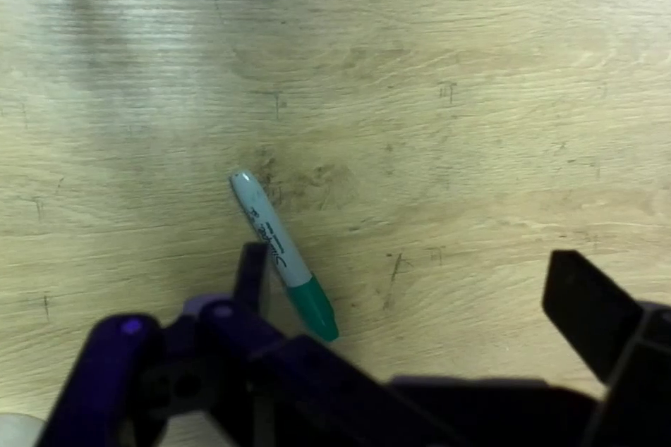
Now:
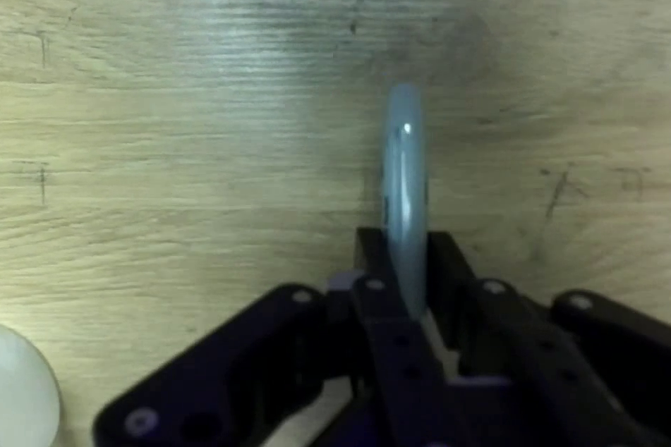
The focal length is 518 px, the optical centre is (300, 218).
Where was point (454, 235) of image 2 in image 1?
[339, 298]
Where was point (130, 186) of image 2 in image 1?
[116, 299]
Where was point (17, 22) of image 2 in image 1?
[14, 192]
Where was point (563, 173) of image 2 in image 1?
[399, 254]
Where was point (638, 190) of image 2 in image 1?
[440, 258]
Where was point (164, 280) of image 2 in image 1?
hidden
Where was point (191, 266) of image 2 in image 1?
hidden
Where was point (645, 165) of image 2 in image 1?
[442, 243]
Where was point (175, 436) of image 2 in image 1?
on the gripper
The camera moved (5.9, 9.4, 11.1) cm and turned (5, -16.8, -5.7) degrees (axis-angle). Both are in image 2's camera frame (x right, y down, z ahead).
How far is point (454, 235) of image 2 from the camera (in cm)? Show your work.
Match in image 1: (339, 298)
Lens distortion: small
With the camera's turn undone = (339, 298) rotated by (-5, 16.8, 5.7) degrees = (490, 364)
Parallax in y = 364 - 235 = 129 px
Pixels from centre = 364 - 218 = 146 px
Depth = (focal length · move down - pixels from centre · move ahead) / parallax = (518 · 9.4 - 146 · 11.1) / 129 = (4869.2 - 1620.6) / 129 = 3248.6 / 129 = 25.2 cm
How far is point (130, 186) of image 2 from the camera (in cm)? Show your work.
Match in image 1: (116, 299)
Lens distortion: small
With the camera's turn undone = (116, 299) rotated by (-5, 16.8, 5.7) degrees = (264, 329)
Parallax in y = 329 - 186 = 143 px
Pixels from centre = 329 - 218 = 111 px
Depth = (focal length · move down - pixels from centre · move ahead) / parallax = (518 · 9.4 - 111 · 11.1) / 143 = (4869.2 - 1232.1) / 143 = 3637.1 / 143 = 25.4 cm
